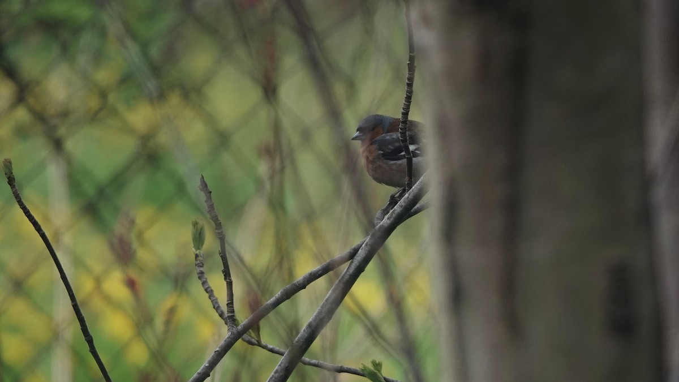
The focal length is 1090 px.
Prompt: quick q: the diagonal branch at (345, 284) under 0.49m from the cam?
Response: No.

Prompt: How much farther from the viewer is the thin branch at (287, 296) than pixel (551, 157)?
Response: It's 0.273m deeper.

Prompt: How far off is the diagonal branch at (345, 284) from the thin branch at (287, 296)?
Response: I'd say 0.067m.

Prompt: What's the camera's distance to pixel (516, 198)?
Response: Roughly 0.811m from the viewpoint.

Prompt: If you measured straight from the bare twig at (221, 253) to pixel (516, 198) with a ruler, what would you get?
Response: approx 0.369m

